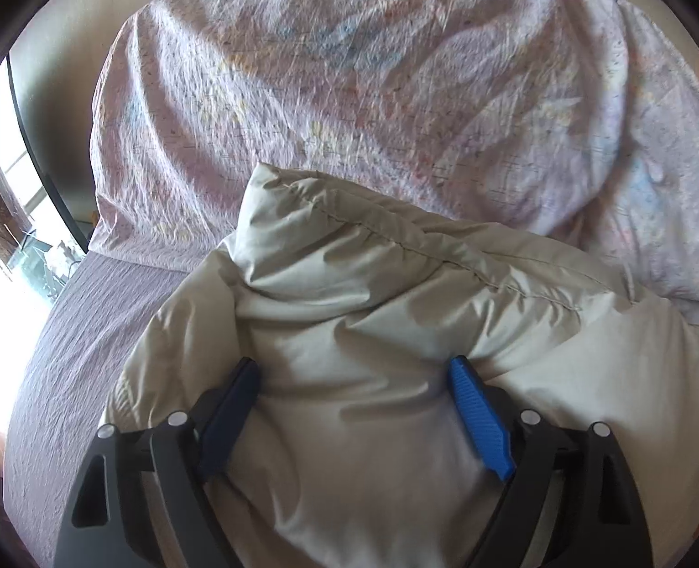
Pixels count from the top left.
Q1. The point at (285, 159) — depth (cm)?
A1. 17.5cm

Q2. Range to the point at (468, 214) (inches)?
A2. 6.6in

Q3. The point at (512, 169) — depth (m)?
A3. 0.153m

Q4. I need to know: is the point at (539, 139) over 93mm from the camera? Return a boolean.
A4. true

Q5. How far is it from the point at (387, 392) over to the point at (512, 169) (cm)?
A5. 16.0cm

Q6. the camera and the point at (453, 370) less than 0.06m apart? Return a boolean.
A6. false

